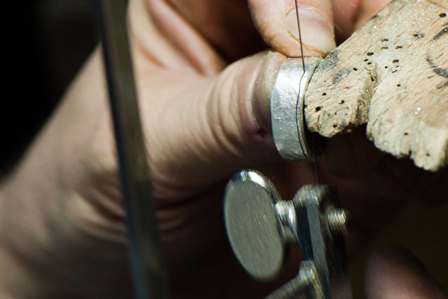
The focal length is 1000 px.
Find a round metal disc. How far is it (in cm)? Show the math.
Position in the image: (254, 224)
Endpoints: (243, 171), (265, 279)
Apparent span = sqrt((265 - 243)^2 + (279 - 171)^2) = 110 px
True span ≈ 2.3 cm
Depth = focal length * true span / apparent span = 1000 * 2.3 / 110 = 20.9 cm
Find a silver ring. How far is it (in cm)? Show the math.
Position in the image: (291, 108)
Endpoints: (289, 159), (294, 58)
Apparent span = sqrt((294 - 289)^2 + (159 - 58)^2) = 101 px
True span ≈ 2.1 cm
Depth = focal length * true span / apparent span = 1000 * 2.1 / 101 = 20.8 cm
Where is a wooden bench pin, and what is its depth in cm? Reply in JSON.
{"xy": [430, 57], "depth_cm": 21.0}
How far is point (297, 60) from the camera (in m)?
0.217
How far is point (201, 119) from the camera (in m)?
0.254
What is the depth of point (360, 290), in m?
0.213
